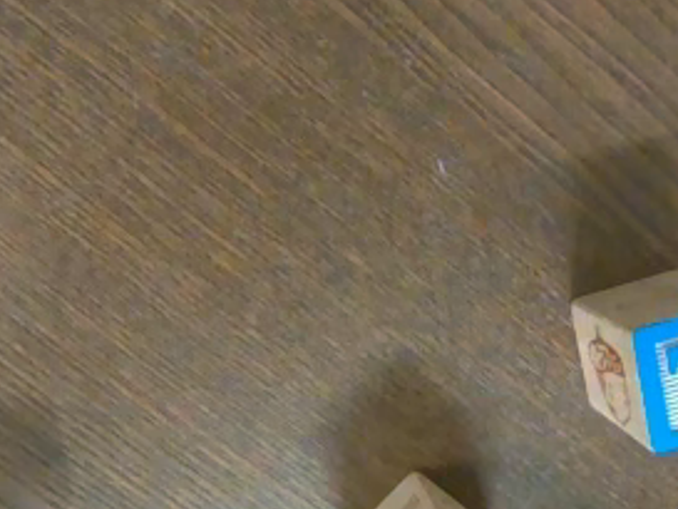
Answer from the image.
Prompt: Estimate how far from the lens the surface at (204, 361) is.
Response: 20.4 cm

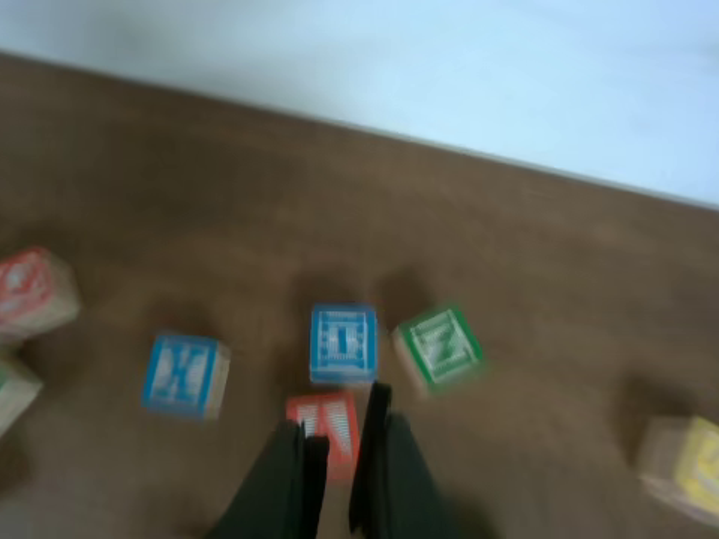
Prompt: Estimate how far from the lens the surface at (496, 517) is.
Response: 23.7 cm

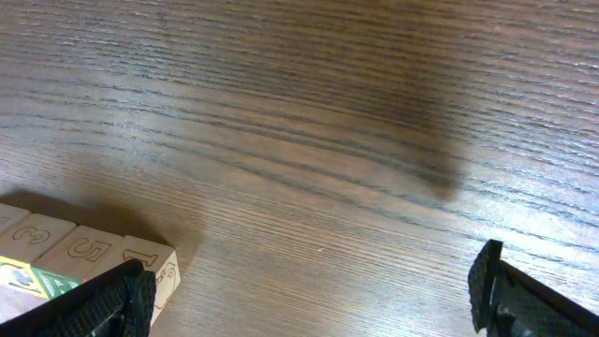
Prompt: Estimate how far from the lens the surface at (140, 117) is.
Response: 12.2 cm

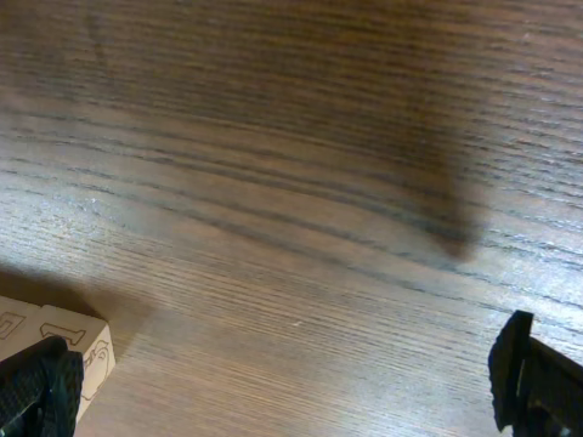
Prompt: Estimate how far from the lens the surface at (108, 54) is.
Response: 9.9 cm

